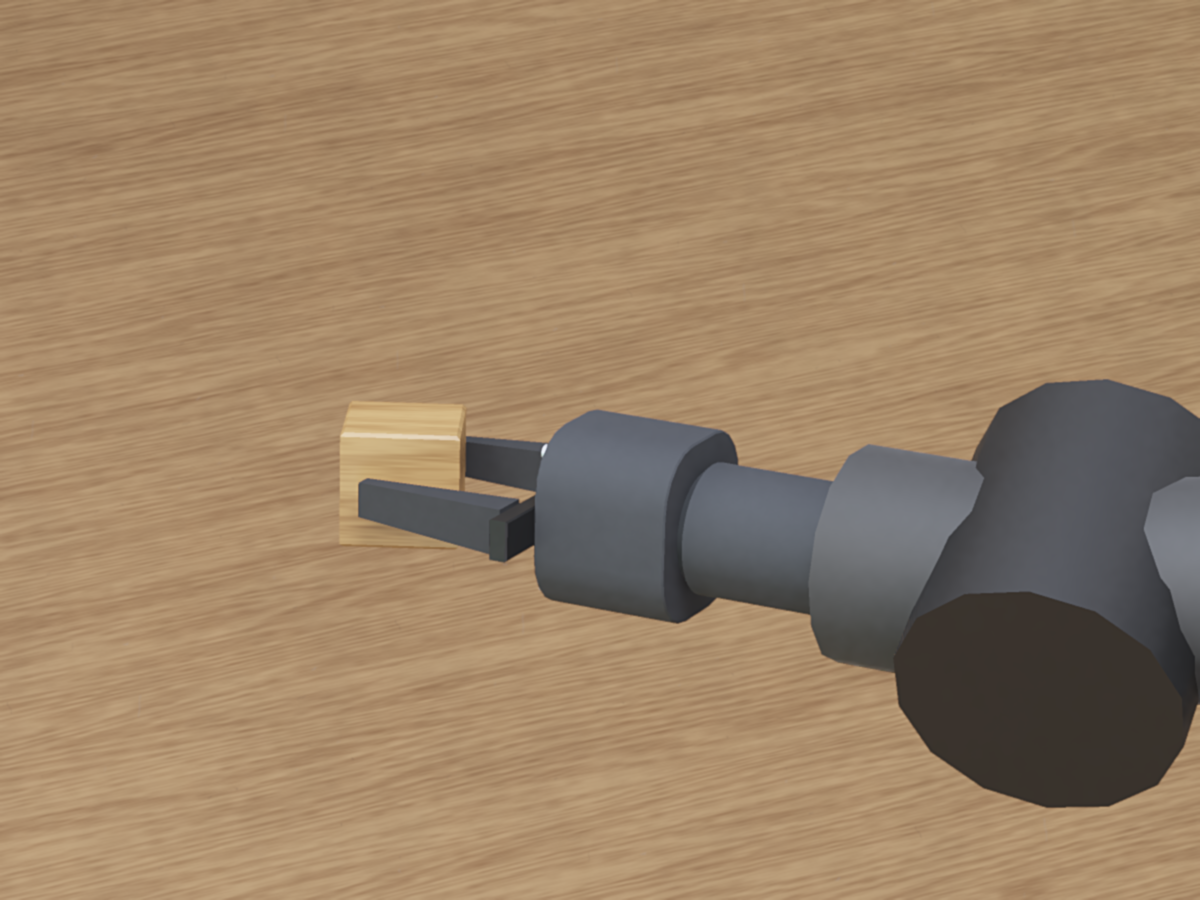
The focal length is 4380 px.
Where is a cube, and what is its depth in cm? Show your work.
Location: (398, 457)
Endpoints: (340, 473), (464, 477)
Span in pixels = sqrt((464 - 340)**2 + (477 - 473)**2) = 124 px
Real span ~ 3.8 cm
Depth = focal length * real span / span in pixels = 4380 * 3.8 / 124 = 134.2 cm
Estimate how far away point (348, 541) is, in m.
1.341
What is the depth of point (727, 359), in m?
2.875
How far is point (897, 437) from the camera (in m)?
2.836
